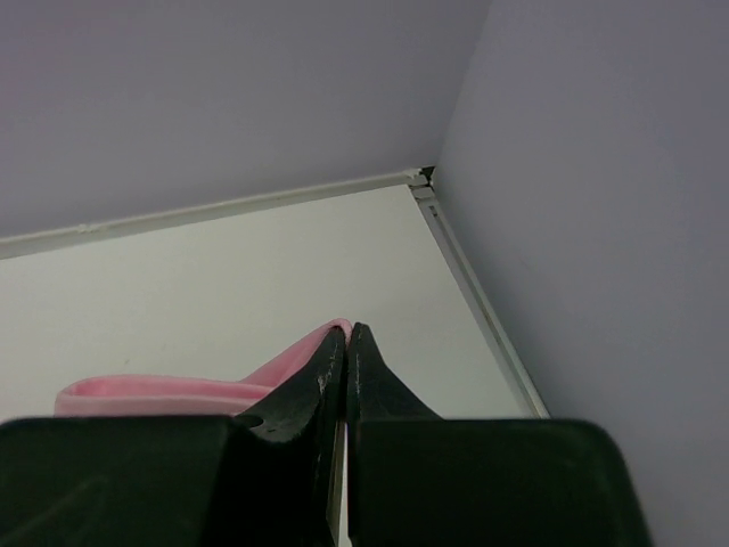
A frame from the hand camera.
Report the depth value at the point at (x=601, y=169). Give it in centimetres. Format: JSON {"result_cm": 43.8}
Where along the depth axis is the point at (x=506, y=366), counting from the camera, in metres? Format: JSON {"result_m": 0.610}
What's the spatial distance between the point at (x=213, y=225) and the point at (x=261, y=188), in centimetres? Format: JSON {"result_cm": 9.5}
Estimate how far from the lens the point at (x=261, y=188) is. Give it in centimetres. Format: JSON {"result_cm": 70.0}
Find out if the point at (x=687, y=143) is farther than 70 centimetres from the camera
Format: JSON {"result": false}
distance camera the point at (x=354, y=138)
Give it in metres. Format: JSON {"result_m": 0.673}
